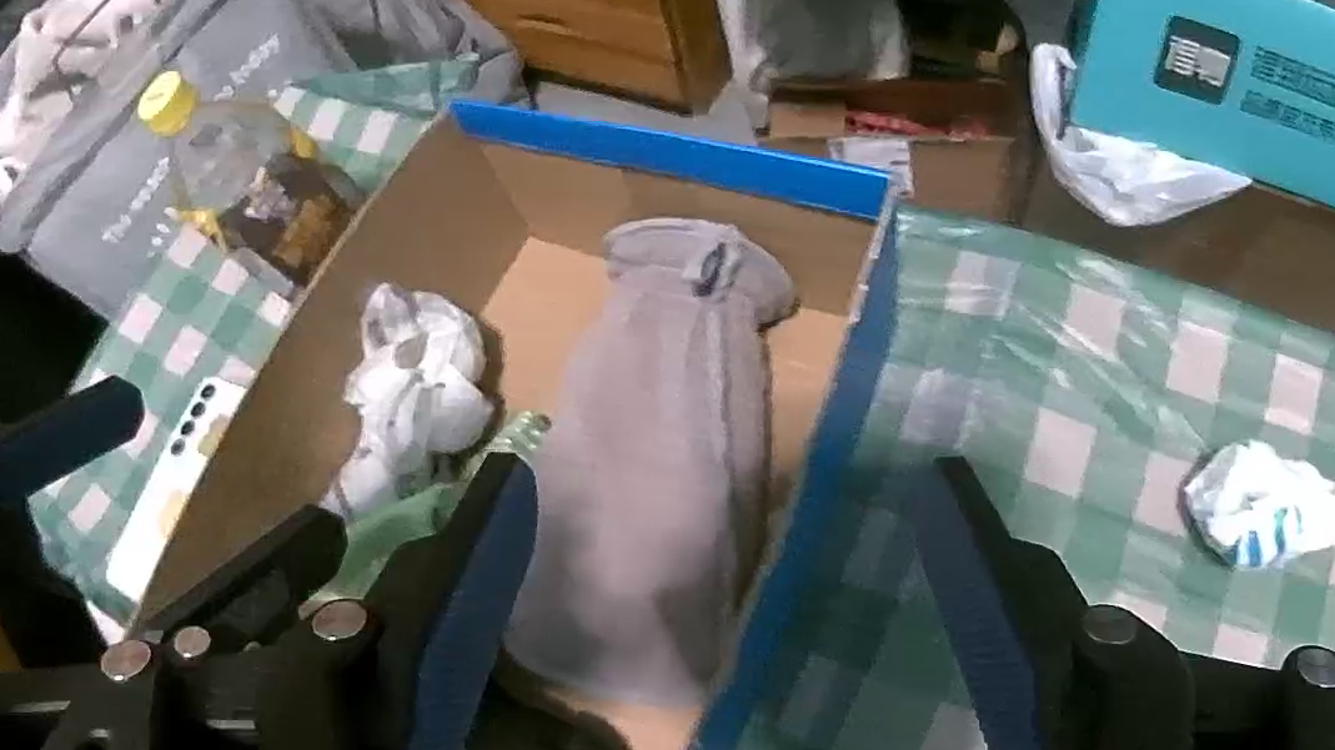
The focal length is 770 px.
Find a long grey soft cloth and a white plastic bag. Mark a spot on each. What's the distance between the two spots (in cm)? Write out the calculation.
Long grey soft cloth: pixel (657, 454), depth ≈ 30.5 cm
White plastic bag: pixel (415, 393), depth ≈ 32.7 cm
Offset in the image plane ≈ 11.5 cm
Depth offset = 32.7 − 30.5 = 2.2 cm
Distance = √(offset in the image plane² + depth offset²) = √(11.5² + 2.2²) = 11.7 cm
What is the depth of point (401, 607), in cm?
7.9
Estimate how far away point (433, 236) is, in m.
0.37
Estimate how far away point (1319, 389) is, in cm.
30.1
